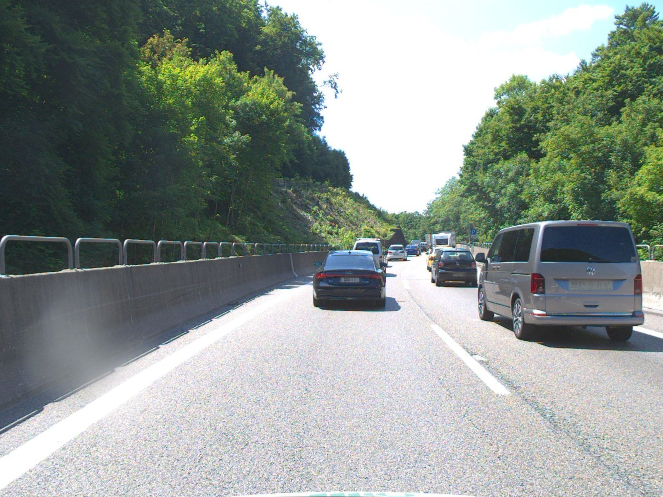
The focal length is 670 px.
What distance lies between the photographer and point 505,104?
73.7m

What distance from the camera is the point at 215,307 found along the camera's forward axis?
15.5m

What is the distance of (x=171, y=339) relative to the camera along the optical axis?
419 inches

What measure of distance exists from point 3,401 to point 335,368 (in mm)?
3824

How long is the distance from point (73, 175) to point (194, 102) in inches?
883

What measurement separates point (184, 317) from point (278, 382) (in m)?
5.90

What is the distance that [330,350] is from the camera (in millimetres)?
9743

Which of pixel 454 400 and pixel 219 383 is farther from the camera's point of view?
pixel 219 383

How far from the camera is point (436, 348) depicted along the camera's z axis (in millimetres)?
10089

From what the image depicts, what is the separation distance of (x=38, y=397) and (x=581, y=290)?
7692 mm

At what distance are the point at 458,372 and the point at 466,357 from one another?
108 centimetres

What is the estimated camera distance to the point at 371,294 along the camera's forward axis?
16.1 m

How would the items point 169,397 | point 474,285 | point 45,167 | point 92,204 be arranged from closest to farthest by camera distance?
point 169,397, point 474,285, point 45,167, point 92,204

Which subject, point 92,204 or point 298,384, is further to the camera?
point 92,204

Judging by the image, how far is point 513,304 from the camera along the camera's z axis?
12.0 metres

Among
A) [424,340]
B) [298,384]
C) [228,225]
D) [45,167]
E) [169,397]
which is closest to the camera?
[169,397]

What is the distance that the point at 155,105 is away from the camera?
49218 mm

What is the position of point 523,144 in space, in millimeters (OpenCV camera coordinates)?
(20868, -10758, 72767)

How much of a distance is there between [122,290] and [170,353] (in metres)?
1.41

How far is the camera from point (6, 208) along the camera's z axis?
32.9 meters

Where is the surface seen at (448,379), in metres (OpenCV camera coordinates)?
(1.33, 1.42, 7.65)

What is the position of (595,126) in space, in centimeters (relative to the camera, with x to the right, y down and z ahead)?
(1697, -745, 4305)

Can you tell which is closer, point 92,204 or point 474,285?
point 474,285
